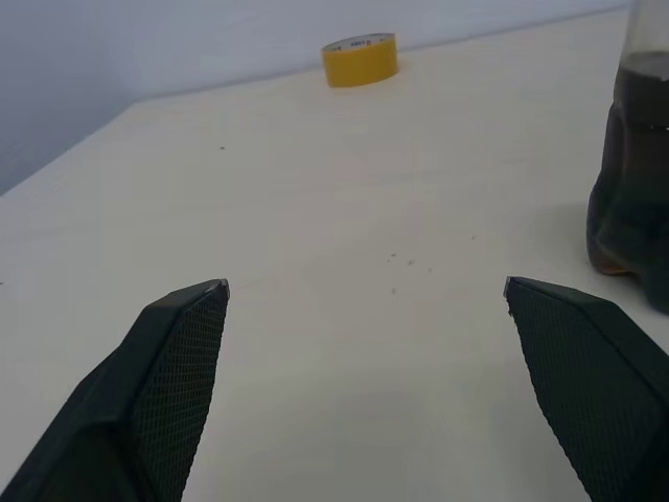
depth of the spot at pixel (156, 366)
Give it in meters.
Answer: Approximately 0.063 m
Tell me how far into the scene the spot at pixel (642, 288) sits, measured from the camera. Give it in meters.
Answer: Approximately 0.165 m
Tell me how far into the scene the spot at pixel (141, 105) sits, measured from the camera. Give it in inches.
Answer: Approximately 25.8 in
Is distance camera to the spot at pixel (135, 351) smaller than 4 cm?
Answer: No
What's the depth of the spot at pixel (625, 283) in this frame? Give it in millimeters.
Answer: Approximately 169 mm
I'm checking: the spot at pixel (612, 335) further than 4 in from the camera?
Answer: No
